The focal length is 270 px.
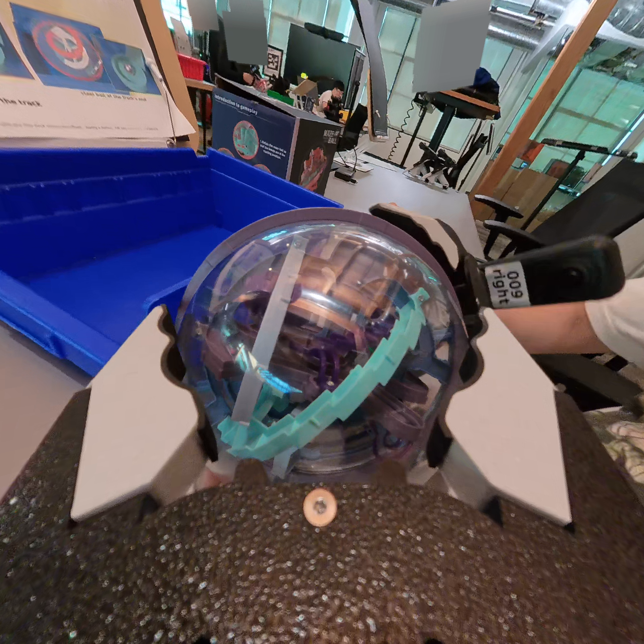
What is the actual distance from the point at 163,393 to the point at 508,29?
7.941m

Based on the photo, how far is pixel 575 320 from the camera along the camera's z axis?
0.363 meters

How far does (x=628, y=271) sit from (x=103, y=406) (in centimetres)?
477.0

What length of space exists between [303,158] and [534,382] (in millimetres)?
505

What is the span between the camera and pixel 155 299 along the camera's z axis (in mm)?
133

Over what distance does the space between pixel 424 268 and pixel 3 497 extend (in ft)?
0.779

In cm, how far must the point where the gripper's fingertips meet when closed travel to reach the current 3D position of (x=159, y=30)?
43.2

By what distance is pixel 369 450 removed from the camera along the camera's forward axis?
0.122 m

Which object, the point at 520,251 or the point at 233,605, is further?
the point at 520,251

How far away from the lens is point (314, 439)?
0.388 feet

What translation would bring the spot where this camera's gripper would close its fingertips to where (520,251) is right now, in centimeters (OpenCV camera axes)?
(69.6, -23.3, 79.4)

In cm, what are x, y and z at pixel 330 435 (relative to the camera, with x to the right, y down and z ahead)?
(0.4, 5.0, 11.9)

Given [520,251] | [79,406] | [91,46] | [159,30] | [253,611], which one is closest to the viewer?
[253,611]

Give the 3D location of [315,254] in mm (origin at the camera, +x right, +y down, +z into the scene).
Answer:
(-3, -31, 122)

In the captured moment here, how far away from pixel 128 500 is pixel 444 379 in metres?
0.121

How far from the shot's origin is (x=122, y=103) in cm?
29.2

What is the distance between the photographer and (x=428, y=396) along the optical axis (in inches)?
4.90

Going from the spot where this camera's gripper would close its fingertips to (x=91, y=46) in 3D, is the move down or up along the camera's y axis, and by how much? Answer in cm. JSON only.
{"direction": "up", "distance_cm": 25.9}

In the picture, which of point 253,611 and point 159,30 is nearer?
point 253,611

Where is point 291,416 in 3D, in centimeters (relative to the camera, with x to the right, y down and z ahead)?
(-1.2, 3.8, 10.9)

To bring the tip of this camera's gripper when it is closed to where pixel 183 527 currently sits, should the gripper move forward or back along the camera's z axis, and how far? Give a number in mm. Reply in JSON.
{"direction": "back", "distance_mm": 105}

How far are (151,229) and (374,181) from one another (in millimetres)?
1012

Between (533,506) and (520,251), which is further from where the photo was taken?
(520,251)

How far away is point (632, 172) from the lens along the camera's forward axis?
3.278ft

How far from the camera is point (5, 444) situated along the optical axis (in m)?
0.157

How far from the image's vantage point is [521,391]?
0.079 m

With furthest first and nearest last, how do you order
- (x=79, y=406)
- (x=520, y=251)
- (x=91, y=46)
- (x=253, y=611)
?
1. (x=520, y=251)
2. (x=91, y=46)
3. (x=79, y=406)
4. (x=253, y=611)
